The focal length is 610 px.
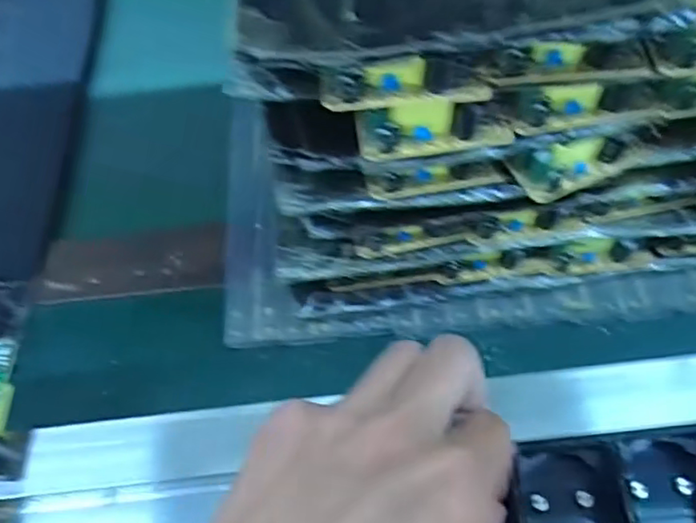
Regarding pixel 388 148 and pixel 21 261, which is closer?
pixel 388 148

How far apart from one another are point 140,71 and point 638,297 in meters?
0.413

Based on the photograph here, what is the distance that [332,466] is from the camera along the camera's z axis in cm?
18.8

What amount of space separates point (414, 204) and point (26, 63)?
1.266 feet

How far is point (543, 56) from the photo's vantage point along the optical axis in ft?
0.776

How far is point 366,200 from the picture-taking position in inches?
11.36

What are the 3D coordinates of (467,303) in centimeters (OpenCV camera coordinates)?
(7.1, 2.5, 36.3)

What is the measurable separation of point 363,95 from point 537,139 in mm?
82

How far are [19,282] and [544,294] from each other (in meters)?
0.330

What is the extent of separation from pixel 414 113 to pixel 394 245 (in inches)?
3.81

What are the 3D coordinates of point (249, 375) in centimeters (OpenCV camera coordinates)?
(-5.8, 6.8, 36.0)

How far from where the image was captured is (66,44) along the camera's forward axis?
510 mm

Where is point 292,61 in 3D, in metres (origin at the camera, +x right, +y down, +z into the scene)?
(-0.020, -0.071, 0.216)

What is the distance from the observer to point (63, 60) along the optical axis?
0.502 metres

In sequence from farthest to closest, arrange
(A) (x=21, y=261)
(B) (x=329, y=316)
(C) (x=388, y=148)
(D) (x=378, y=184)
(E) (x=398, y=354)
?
(A) (x=21, y=261), (B) (x=329, y=316), (D) (x=378, y=184), (C) (x=388, y=148), (E) (x=398, y=354)

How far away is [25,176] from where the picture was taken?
0.438m

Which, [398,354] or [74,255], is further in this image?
[74,255]

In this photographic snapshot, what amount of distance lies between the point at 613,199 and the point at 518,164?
0.073 meters

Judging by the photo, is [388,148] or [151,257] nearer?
[388,148]

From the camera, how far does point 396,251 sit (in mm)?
338

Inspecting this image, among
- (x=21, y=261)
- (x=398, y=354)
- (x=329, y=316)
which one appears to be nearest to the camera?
(x=398, y=354)

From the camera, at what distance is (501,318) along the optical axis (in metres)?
0.358

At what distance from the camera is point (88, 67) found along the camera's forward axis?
502 millimetres
